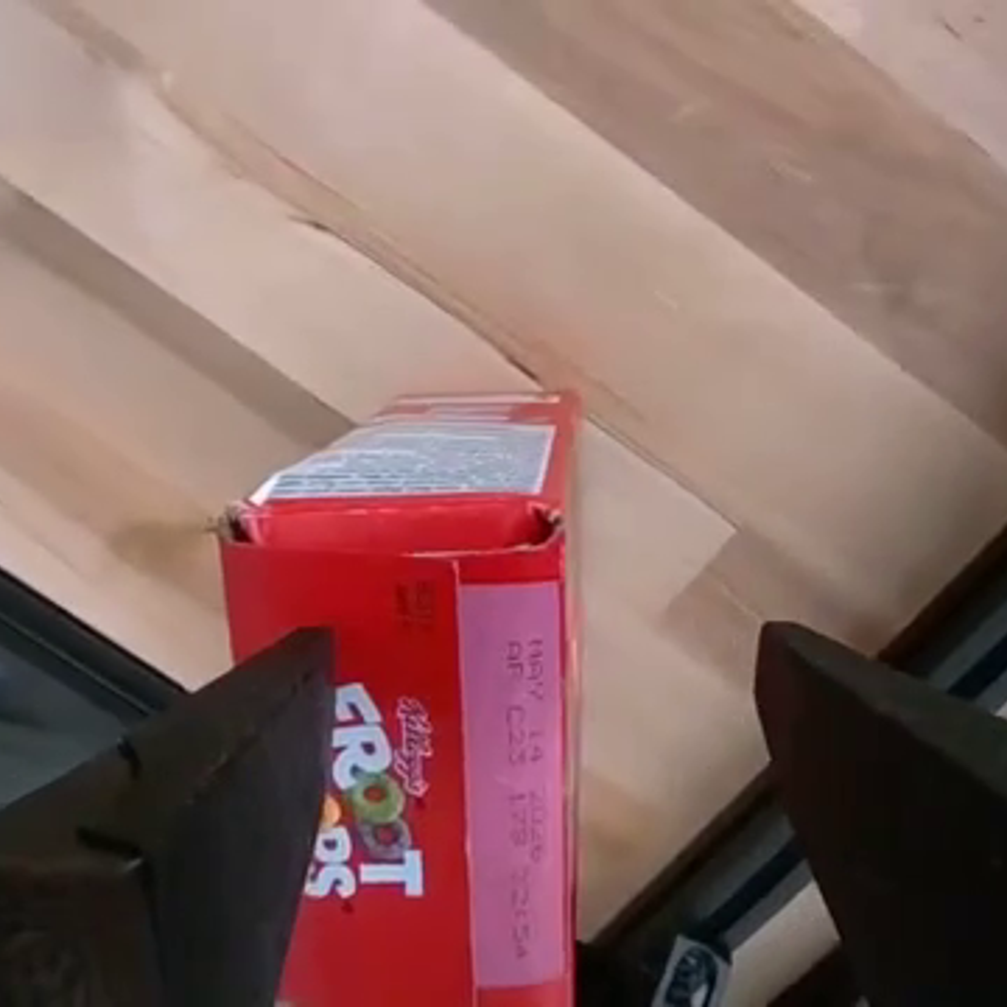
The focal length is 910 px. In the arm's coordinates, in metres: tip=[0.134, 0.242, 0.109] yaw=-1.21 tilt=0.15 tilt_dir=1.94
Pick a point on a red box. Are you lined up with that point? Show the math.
Red box: at (418, 672)
Spot straight below the gripper: (558, 660)
Gap right in the picture ~ -0.017 m
Gap up in the picture ~ -0.001 m
Picture right, in the arm's axes = (cos(yaw), sin(yaw)) = (cos(-1.21), sin(-1.21)) = (0.353, -0.936)
Picture up, in the arm's axes = (-sin(yaw), cos(yaw)) = (0.936, 0.353)
Move = gap right * picture right + gap up * picture up = -0.017 * (0.353, -0.936) + (-0.001) * (0.936, 0.353) = (-0.007, 0.016) m
Target = tip + move = (0.134, 0.242) + (-0.007, 0.016) = (0.127, 0.258) m
Distance to move = sqrt((-0.007)**2 + 0.016**2) = 0.017 m
Lined up (within 0.02 m)? 0.017 < 0.02, so yes
